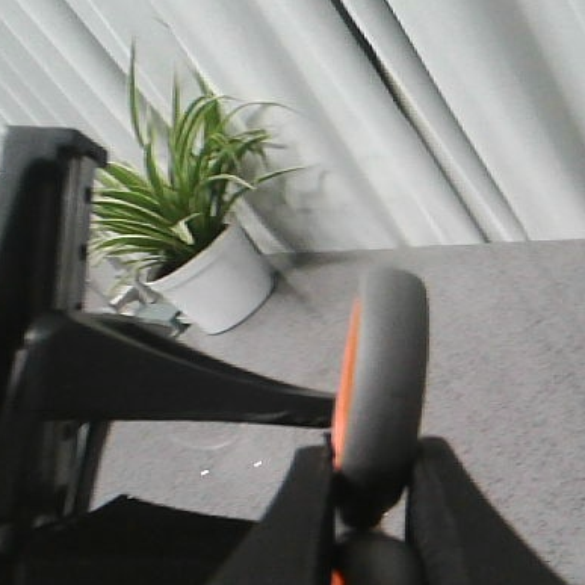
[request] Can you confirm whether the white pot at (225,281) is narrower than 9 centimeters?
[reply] No
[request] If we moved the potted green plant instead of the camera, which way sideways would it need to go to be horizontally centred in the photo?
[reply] Right
